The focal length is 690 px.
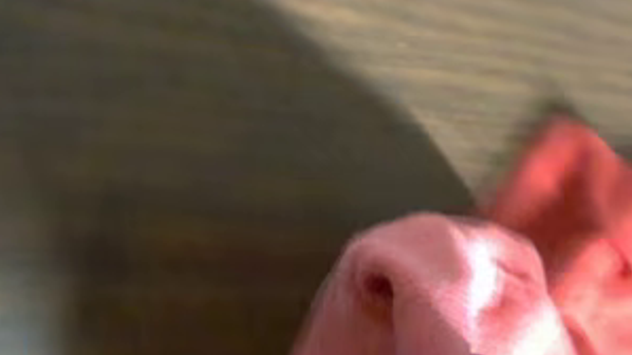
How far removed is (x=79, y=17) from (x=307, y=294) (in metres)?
0.077

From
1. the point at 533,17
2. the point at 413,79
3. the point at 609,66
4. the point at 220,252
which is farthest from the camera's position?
the point at 609,66

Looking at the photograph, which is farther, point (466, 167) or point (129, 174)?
point (466, 167)

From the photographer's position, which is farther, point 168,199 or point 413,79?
point 413,79

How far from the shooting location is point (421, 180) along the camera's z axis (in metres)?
0.182

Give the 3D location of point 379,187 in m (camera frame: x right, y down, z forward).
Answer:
(0.017, 0.002, 0.175)

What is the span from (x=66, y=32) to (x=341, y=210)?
7.1cm

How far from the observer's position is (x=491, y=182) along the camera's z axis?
197 millimetres

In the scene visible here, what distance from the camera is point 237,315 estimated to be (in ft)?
0.512

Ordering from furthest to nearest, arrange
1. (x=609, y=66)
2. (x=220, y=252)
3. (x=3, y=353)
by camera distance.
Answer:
(x=609, y=66) > (x=220, y=252) > (x=3, y=353)

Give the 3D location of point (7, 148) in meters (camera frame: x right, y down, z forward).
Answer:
(-0.054, -0.005, 0.132)

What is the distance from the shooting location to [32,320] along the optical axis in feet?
0.444

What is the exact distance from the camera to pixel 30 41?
0.133m

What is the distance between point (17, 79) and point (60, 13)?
1.4 cm

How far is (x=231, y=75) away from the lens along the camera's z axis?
15.4 cm

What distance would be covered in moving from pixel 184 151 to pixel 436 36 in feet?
0.250

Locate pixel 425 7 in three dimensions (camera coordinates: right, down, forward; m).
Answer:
(0.030, -0.046, 0.181)

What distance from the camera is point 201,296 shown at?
152 millimetres

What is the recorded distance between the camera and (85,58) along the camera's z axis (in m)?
0.138

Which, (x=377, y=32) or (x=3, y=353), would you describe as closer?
(x=3, y=353)

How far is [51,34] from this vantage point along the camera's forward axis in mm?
135

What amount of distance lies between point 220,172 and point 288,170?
16mm

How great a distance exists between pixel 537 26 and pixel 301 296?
11.2 cm
